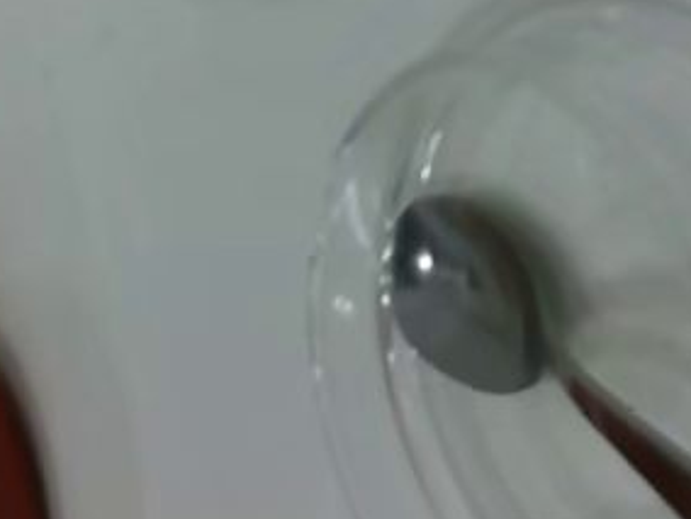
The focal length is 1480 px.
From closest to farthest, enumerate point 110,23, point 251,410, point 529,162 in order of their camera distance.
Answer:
1. point 529,162
2. point 251,410
3. point 110,23

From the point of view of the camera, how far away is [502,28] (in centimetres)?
20.3

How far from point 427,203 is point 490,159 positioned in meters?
0.013

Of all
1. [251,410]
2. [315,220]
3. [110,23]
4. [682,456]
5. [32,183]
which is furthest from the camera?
[32,183]

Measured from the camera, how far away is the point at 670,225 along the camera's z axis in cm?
18.3

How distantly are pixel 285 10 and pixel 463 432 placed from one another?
7.7 cm

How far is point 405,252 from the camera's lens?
21.7cm

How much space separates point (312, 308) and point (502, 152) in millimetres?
57

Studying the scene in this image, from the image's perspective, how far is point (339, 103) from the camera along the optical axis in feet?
0.776

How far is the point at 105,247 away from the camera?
314 mm

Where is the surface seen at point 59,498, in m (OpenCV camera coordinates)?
(-0.068, 0.057, 0.351)

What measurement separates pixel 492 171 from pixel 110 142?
0.121 meters

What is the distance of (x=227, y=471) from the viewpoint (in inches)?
11.13

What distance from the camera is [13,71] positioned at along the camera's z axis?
0.343 m

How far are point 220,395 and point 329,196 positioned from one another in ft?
0.188

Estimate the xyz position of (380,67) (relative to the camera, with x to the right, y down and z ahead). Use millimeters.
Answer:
(5, -30, 227)

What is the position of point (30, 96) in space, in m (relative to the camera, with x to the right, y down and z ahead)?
(-0.072, -0.037, 0.337)

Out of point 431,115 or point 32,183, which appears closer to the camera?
point 431,115

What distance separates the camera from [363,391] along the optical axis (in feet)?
0.795

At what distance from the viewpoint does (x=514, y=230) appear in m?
0.205

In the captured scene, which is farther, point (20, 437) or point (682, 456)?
point (20, 437)

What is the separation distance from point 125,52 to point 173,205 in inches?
1.34

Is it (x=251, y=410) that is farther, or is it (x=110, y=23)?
(x=110, y=23)
